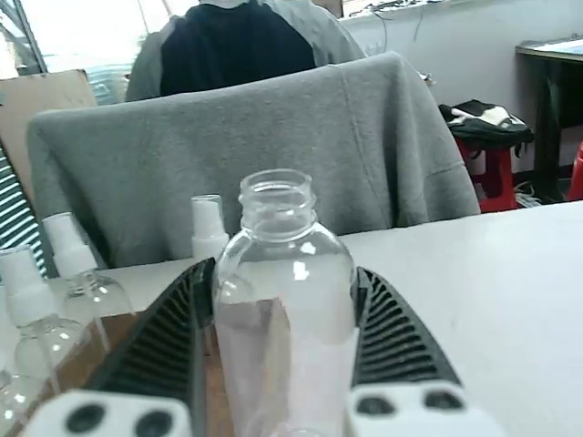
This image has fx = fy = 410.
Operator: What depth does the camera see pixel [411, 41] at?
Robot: Approx. 209.4 cm.
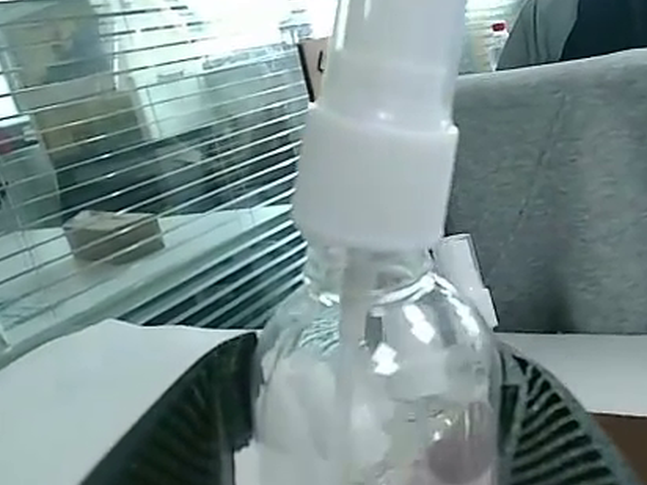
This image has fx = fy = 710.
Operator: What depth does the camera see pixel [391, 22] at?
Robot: Approx. 10.0 cm.
